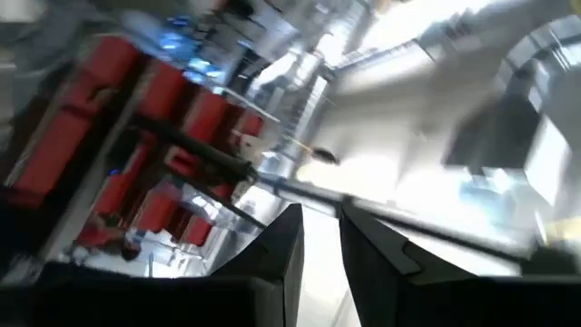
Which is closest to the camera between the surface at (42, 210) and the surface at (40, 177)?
the surface at (42, 210)

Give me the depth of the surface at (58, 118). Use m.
about 1.61 meters

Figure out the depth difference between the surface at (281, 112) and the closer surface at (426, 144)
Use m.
about 1.58 meters

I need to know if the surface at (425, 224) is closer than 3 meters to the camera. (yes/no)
yes

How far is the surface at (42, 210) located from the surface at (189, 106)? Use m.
about 1.41 meters

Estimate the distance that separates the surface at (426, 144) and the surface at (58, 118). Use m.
about 2.83 meters

